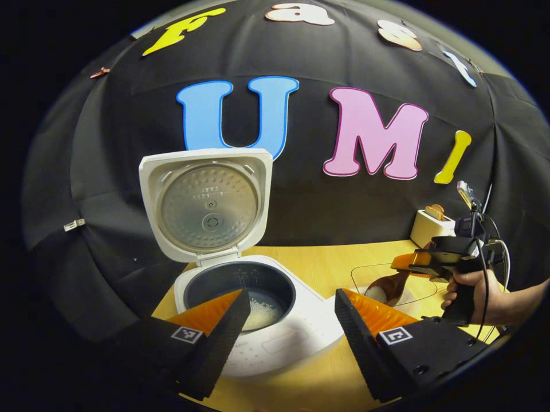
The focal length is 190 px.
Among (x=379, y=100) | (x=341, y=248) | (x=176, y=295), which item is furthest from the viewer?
(x=341, y=248)

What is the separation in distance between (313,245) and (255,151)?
51.4 centimetres

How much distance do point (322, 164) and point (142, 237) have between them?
2.365ft

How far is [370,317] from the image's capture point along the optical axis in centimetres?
8.2

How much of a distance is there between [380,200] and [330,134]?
1.048 feet

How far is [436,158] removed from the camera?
45.9cm

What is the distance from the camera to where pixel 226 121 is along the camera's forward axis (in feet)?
1.43

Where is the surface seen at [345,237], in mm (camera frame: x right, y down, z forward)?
(270, 137, 663)

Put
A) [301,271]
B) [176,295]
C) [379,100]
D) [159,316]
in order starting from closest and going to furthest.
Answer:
[176,295] < [159,316] < [379,100] < [301,271]

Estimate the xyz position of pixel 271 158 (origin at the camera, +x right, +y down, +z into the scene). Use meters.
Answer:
(-0.009, -0.104, 0.345)

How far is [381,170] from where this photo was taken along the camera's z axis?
19.82 inches

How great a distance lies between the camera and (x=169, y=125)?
0.43m

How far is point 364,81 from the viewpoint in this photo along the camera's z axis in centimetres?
36.3

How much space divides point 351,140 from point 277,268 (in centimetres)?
42.9

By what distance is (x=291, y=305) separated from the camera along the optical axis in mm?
252

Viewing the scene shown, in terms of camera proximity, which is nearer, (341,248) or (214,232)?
(214,232)

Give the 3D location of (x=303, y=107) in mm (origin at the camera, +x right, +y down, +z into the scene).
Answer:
(68, -297, 420)

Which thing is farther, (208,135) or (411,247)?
(411,247)

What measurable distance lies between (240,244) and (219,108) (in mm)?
403

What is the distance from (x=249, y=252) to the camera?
2.260 feet

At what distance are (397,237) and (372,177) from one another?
39.1 centimetres

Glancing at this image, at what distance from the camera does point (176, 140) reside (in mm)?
453

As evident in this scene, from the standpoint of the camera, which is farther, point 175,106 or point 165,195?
point 175,106
